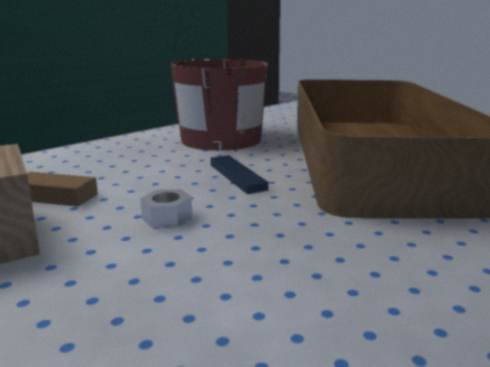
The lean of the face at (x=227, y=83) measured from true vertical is 4°.
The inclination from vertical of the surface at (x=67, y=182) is 88°.
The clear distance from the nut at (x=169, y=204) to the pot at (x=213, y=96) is 161 mm.
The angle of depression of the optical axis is 21°.
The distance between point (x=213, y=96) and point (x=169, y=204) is 193 mm.
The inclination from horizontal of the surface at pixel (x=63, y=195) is 90°.
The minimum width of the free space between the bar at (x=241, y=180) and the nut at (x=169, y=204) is 59 mm.
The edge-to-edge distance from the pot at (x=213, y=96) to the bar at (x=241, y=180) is 44 mm.
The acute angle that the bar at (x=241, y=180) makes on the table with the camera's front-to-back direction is 24°.
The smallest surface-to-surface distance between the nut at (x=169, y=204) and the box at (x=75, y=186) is 60 mm.
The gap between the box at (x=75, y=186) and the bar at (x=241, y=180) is 112 mm.
